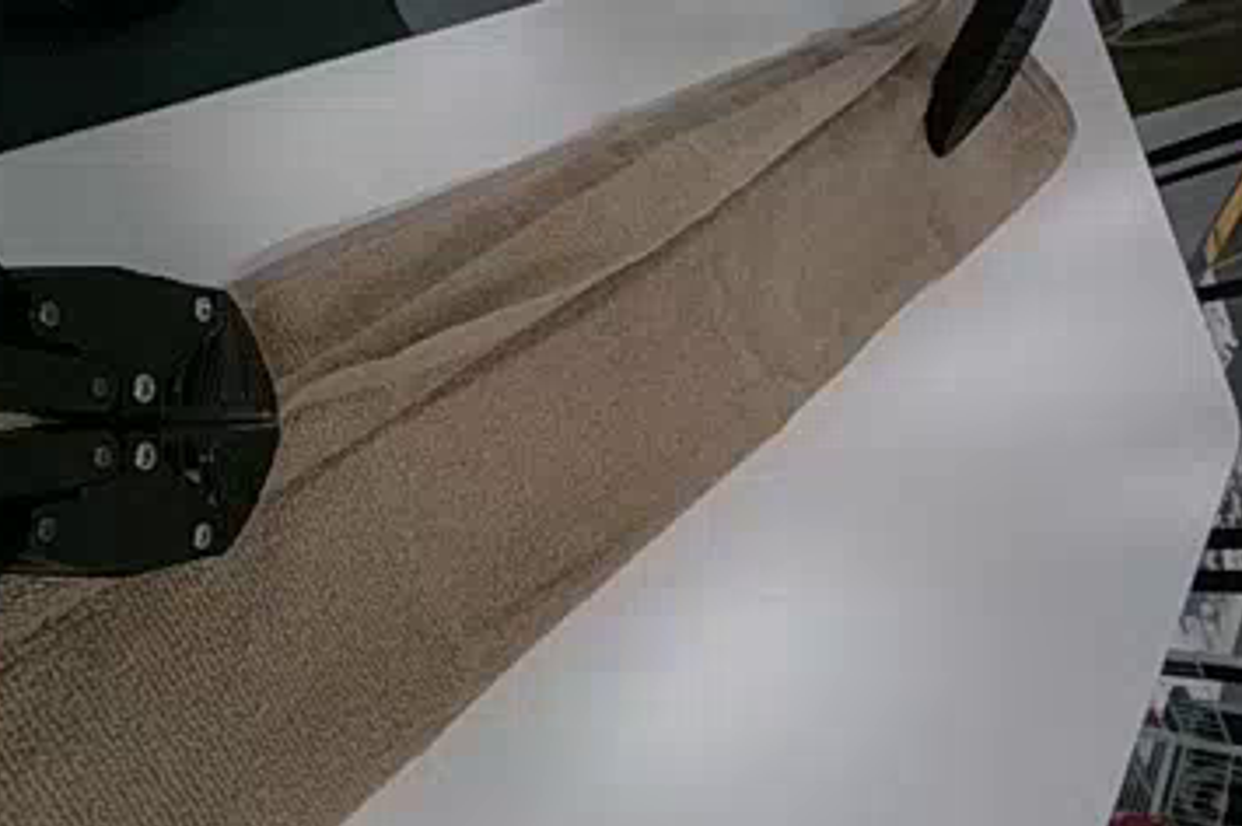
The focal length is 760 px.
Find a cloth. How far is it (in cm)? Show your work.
Pixel: (551, 341)
Opposite edges: (277, 259), (582, 598)
Span in pixels = √((582 - 277)² + (598 - 259)²) = 456 px
Actual span ≈ 15.4 cm
Depth = focal length · actual span / span in pixels = 760 · 15.4 / 456 = 25.7 cm
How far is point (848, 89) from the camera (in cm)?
42.1
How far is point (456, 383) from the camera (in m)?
0.259
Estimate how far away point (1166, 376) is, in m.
0.677
